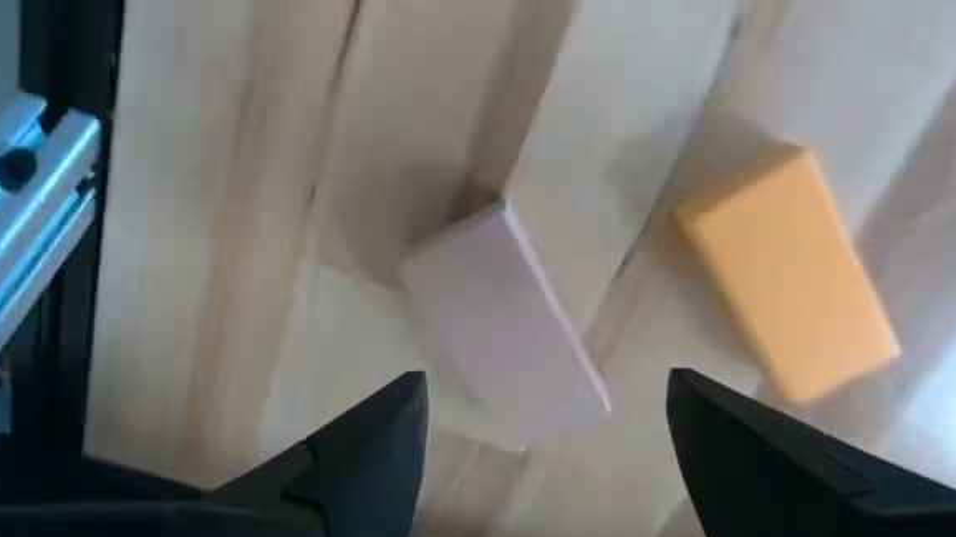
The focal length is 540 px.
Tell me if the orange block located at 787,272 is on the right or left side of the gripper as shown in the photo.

right

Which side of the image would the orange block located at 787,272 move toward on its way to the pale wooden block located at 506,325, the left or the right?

left

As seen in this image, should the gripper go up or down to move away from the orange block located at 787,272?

down

